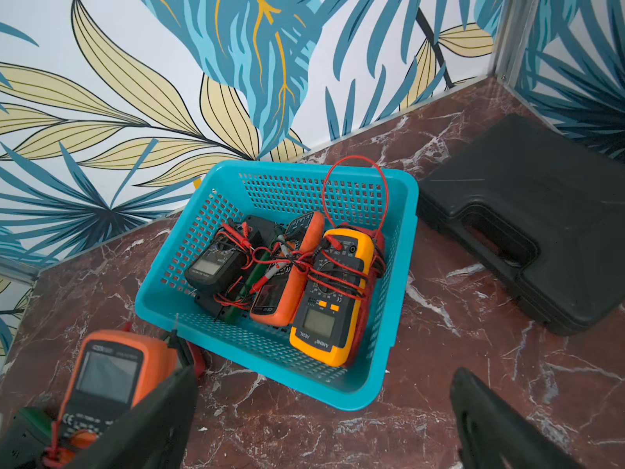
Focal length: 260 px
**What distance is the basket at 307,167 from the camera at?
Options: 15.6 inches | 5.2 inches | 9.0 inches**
15.6 inches

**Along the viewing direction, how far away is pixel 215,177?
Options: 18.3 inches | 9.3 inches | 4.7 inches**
18.3 inches

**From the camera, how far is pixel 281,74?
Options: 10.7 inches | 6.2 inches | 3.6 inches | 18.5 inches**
18.5 inches

